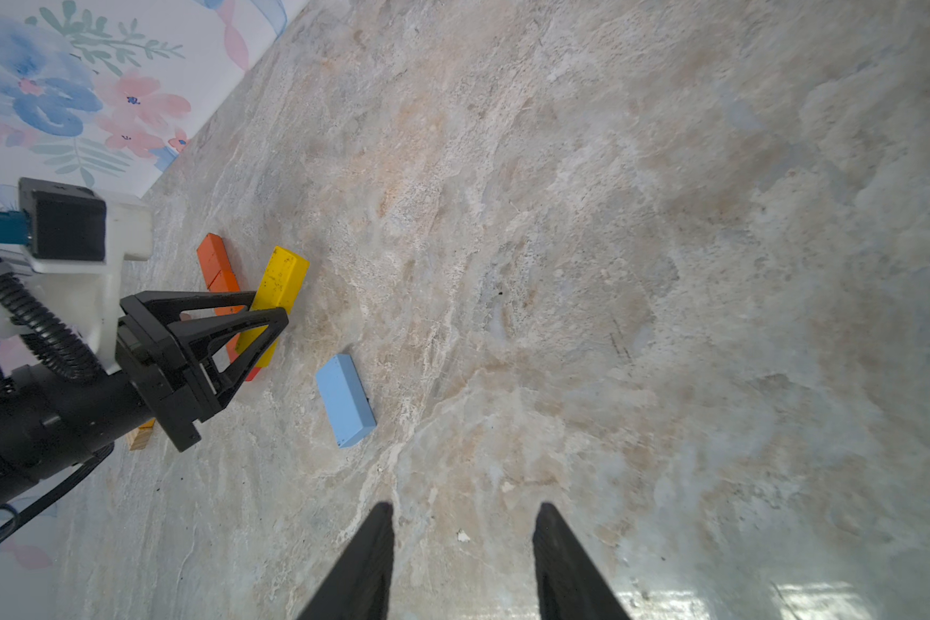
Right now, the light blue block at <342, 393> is 20.0 centimeters from the gripper tips.
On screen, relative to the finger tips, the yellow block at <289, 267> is higher.
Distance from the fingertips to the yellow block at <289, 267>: 25.6 centimeters.
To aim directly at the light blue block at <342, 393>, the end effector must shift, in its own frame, down.
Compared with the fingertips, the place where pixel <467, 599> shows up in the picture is lower.
